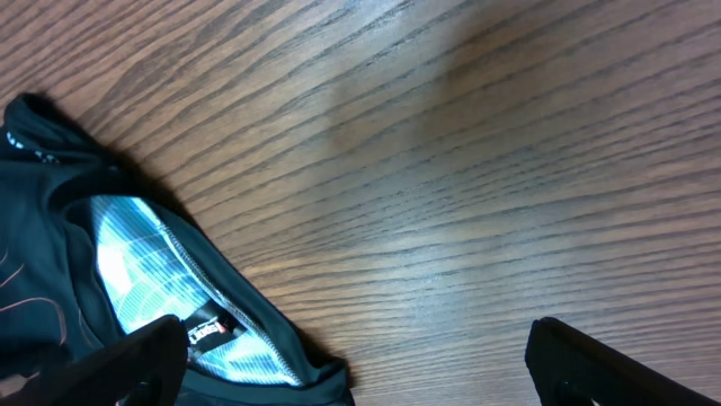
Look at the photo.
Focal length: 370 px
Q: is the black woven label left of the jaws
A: Yes.
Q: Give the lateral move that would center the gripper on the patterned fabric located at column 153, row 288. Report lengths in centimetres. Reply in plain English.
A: To line the gripper up with the patterned fabric, it needs to move 11.9 cm left.
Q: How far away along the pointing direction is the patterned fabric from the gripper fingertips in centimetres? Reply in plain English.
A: For the fingertips to be even with the patterned fabric, the arm must advance 9.9 cm.
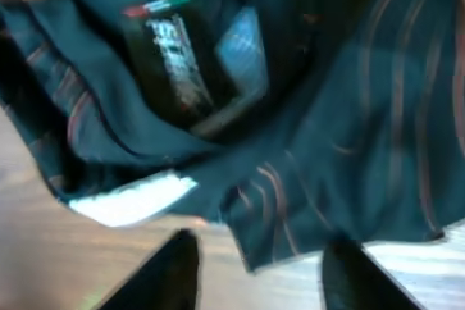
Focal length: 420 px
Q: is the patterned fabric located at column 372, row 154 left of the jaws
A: No.
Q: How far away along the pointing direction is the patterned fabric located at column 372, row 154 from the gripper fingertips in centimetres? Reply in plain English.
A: For the fingertips to be even with the patterned fabric located at column 372, row 154, the arm must advance 9.6 cm.
